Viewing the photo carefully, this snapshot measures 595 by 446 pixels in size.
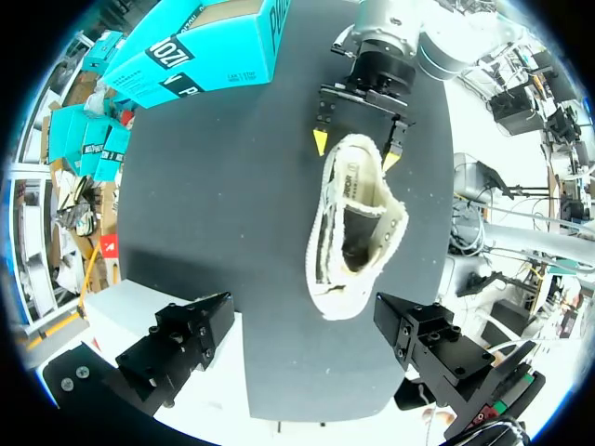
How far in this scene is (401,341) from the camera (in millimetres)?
66

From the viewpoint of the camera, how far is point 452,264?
0.785 metres

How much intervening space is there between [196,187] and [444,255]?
46.6 centimetres

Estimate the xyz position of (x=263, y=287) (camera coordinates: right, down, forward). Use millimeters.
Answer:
(-63, 95, 302)

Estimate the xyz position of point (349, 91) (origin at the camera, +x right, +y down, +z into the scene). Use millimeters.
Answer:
(62, -185, 213)

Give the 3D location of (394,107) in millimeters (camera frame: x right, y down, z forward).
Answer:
(122, -161, 205)

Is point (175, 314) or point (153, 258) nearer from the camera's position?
point (175, 314)

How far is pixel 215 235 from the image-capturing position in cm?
29.2

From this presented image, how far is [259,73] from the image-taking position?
23.6 cm

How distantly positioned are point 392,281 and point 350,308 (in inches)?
4.15

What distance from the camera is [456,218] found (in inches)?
34.14

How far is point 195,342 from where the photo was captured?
0.206 ft

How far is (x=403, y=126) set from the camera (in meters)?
0.223

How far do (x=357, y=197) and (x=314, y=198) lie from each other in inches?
2.51

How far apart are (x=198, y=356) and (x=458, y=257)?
1.124 metres

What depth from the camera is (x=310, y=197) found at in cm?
29.1

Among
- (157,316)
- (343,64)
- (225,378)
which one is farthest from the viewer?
(225,378)

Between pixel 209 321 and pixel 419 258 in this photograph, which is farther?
pixel 419 258

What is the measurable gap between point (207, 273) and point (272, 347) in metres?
0.178

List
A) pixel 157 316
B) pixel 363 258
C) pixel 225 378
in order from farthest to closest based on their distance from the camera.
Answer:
pixel 225 378 → pixel 363 258 → pixel 157 316

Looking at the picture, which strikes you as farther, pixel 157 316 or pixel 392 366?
pixel 392 366

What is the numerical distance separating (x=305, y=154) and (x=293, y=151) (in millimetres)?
19

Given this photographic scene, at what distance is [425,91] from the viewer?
27.5cm
